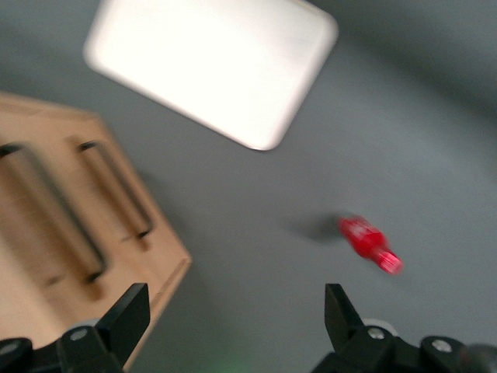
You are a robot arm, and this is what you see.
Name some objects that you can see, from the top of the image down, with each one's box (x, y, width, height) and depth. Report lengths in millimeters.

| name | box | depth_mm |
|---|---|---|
| white tray | [85, 0, 253, 150] | 551 |
| wooden box | [0, 92, 191, 256] | 343 |
| red bottle | [338, 216, 65, 58] | 490 |

